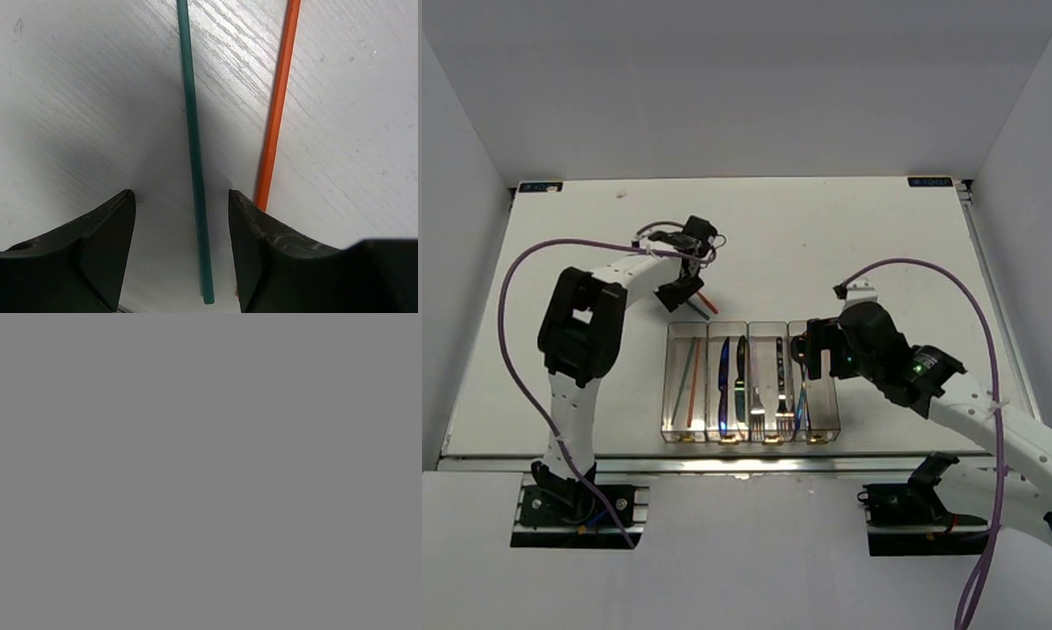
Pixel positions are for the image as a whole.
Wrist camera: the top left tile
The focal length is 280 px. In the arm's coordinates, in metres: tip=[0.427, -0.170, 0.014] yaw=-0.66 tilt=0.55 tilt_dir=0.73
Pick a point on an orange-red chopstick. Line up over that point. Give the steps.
Orange-red chopstick: at (276, 97)
Spot straight below the gripper: (180, 193)
Gap right in the picture ≈ 0.046 m
Gap up in the picture ≈ 0.050 m
Picture right, in the arm's axes = (cos(yaw), sin(yaw)) = (cos(-0.66), sin(-0.66)) = (0.790, -0.613)
Picture up, in the arm's axes = (-sin(yaw), cos(yaw)) = (0.613, 0.790)
Move = gap right · picture right + gap up · picture up = 0.046 · (0.790, -0.613) + 0.050 · (0.613, 0.790) = (0.067, 0.011) m
Target = tip + move = (0.427, -0.170) + (0.067, 0.011) = (0.494, -0.159) m
Distance to move = √(0.067² + 0.011²) = 0.068 m
Lined up before the move (within 0.02 m)? 0.068 ≥ 0.02, so no
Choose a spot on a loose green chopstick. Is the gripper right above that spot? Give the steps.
Loose green chopstick: at (192, 133)
Spot straight below the gripper: (180, 193)
Gap right in the picture ≈ 0.006 m
Gap up in the picture ≈ 0.033 m
Picture right, in the arm's axes = (cos(yaw), sin(yaw)) = (cos(-0.66), sin(-0.66)) = (0.790, -0.613)
Picture up, in the arm's axes = (-sin(yaw), cos(yaw)) = (0.613, 0.790)
Move = gap right · picture right + gap up · picture up = 0.006 · (0.790, -0.613) + 0.033 · (0.613, 0.790) = (0.025, 0.022) m
Target = tip + move = (0.427, -0.170) + (0.025, 0.022) = (0.452, -0.148) m
Distance to move = √(0.025² + 0.022²) = 0.033 m
Lined up (within 0.02 m)? 0.033 ≥ 0.02, so no
